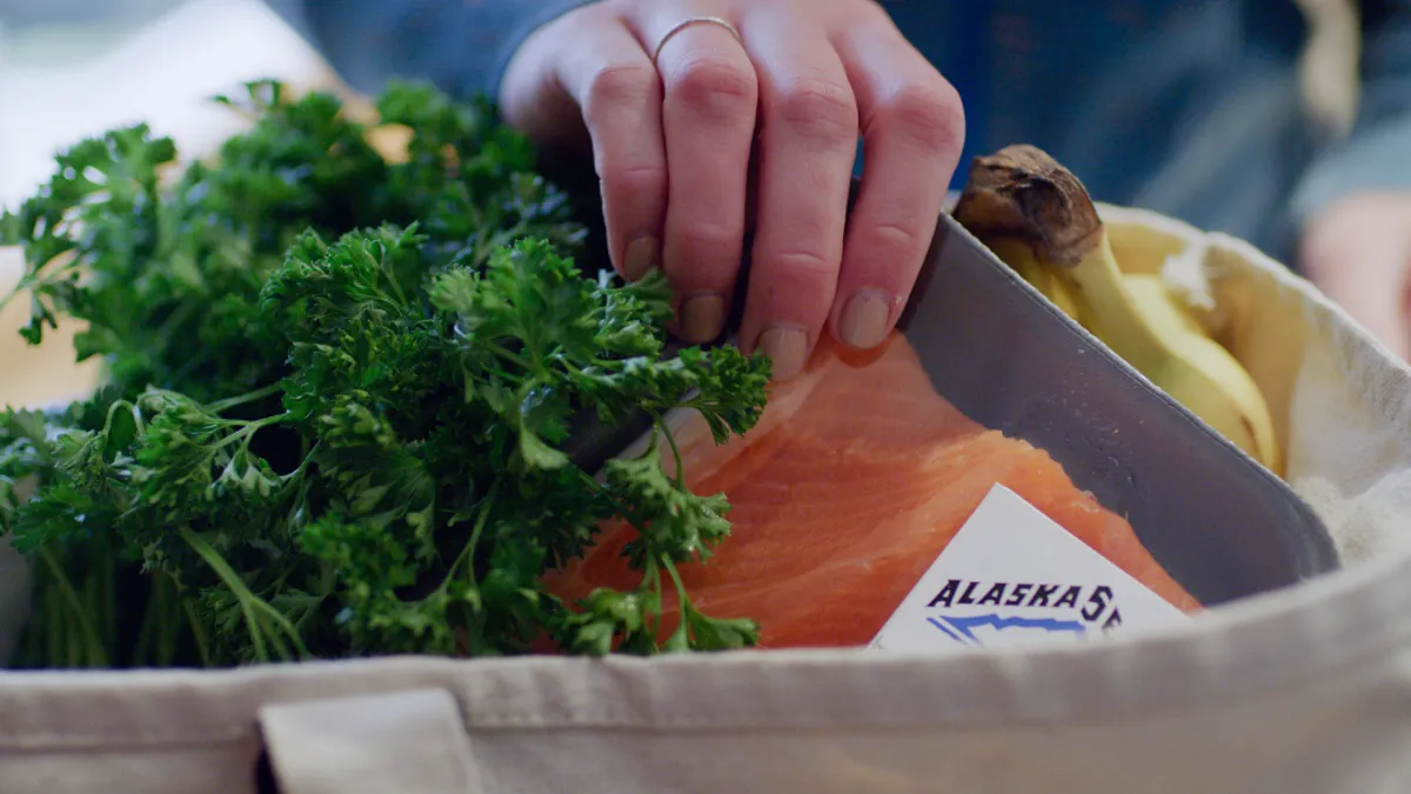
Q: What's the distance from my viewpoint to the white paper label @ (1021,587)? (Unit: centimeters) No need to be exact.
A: It's 28cm away.
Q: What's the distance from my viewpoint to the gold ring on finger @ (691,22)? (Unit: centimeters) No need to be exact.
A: It's 32cm away.
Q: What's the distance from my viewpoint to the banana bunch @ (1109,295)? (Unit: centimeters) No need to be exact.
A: It's 34cm away.
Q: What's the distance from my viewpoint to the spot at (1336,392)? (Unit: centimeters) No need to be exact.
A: It's 32cm away.
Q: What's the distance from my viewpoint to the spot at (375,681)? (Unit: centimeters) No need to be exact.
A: It's 23cm away.
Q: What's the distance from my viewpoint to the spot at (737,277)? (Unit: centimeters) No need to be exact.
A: It's 32cm away.
